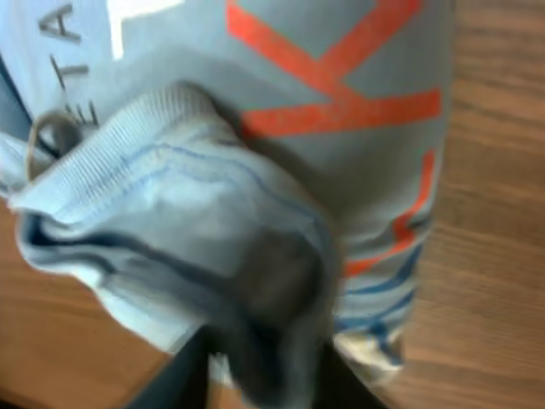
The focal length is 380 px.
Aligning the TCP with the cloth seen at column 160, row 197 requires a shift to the left.
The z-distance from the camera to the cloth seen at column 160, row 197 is 5 in.
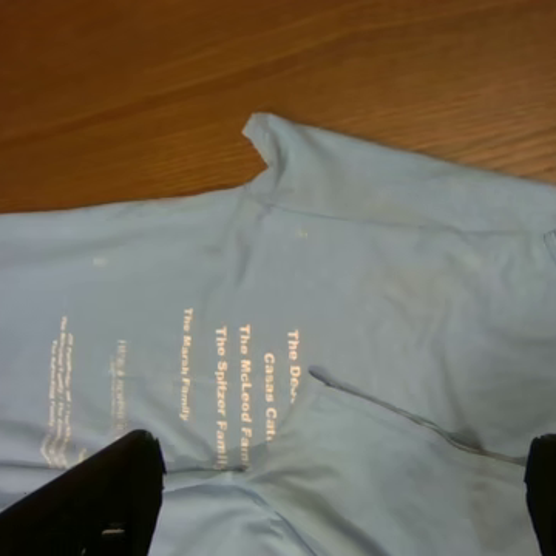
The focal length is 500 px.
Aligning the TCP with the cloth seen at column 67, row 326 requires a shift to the left.
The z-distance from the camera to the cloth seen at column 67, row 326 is 17 in.
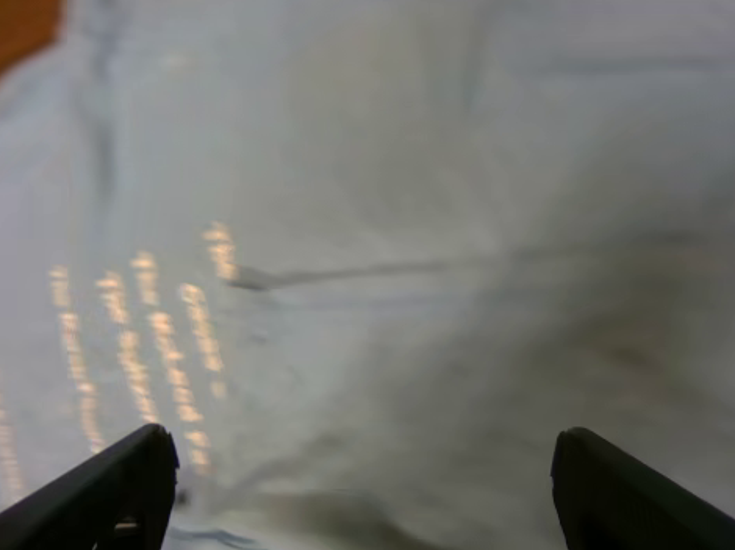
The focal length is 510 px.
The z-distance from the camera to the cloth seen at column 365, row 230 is 7 in.
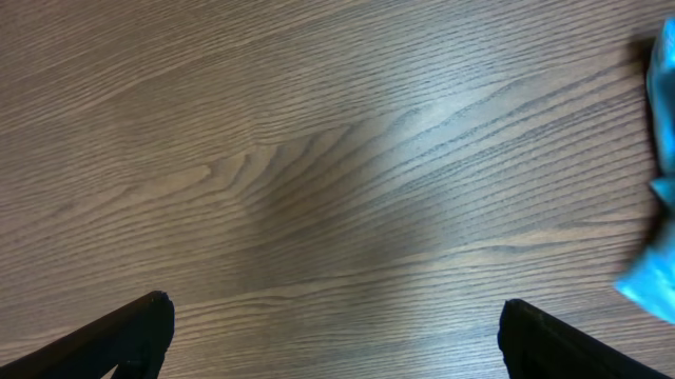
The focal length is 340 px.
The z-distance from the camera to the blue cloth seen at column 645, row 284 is 10 in.
